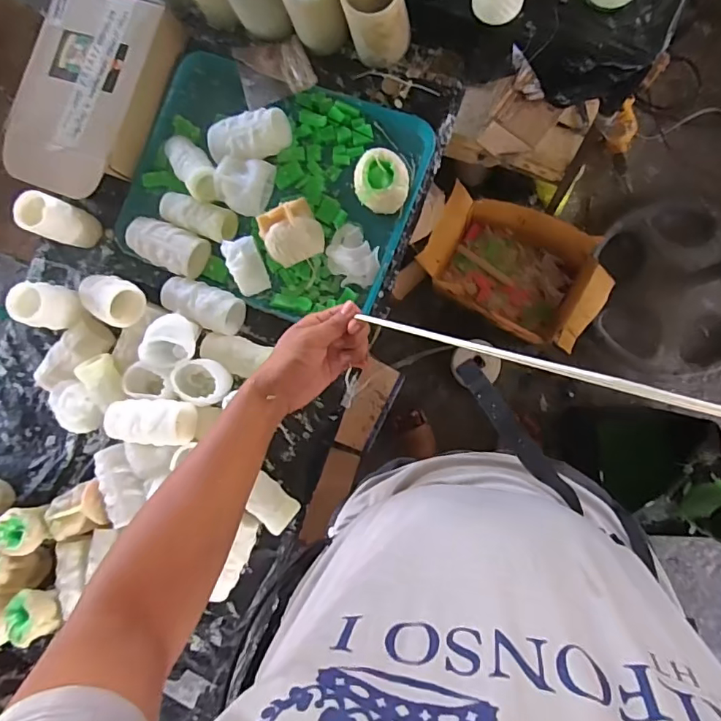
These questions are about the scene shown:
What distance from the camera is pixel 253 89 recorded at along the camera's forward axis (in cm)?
73.8

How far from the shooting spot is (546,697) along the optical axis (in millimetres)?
231

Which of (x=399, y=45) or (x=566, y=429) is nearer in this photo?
(x=399, y=45)

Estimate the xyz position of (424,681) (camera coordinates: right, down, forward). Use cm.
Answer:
(3.1, 15.2, 24.1)

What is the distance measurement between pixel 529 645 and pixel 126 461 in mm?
647

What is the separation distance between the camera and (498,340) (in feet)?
4.464

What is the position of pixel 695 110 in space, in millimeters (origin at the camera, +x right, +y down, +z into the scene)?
(875, -652, 1232)

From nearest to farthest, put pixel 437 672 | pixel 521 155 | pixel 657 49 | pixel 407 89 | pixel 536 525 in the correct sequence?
1. pixel 437 672
2. pixel 536 525
3. pixel 657 49
4. pixel 407 89
5. pixel 521 155

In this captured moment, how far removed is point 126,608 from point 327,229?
1.753ft

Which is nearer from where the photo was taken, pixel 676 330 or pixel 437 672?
pixel 437 672

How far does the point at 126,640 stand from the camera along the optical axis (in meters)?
0.370

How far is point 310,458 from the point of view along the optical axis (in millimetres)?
745

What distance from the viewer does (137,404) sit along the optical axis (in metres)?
0.692

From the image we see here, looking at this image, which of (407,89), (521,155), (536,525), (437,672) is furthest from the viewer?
(521,155)

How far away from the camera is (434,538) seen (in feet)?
1.170

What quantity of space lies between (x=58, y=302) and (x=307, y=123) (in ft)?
1.486

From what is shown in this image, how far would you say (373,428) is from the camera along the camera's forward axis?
48.92 inches

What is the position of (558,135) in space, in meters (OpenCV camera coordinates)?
(0.406, -0.460, 0.977)

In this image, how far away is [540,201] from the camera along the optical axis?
127.6 cm

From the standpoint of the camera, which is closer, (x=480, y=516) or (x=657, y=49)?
(x=480, y=516)

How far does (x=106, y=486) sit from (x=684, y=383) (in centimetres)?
127.3

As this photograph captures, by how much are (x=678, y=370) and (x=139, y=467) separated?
3.999 feet

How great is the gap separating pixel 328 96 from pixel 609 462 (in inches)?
43.20
